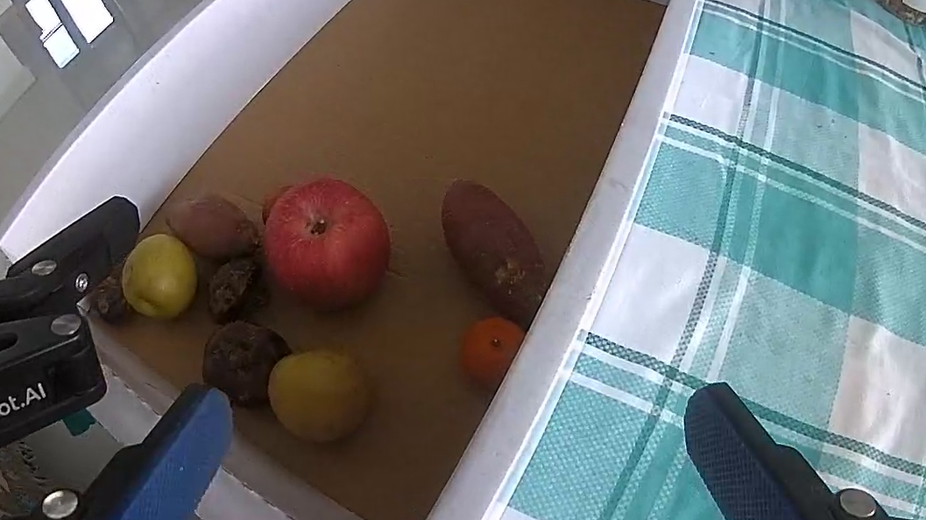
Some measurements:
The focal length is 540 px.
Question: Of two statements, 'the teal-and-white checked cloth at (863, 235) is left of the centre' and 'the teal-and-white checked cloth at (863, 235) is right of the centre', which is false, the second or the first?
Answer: the first

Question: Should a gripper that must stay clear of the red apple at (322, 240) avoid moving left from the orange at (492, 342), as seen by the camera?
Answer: yes

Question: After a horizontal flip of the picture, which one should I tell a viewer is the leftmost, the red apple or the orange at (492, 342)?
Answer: the orange

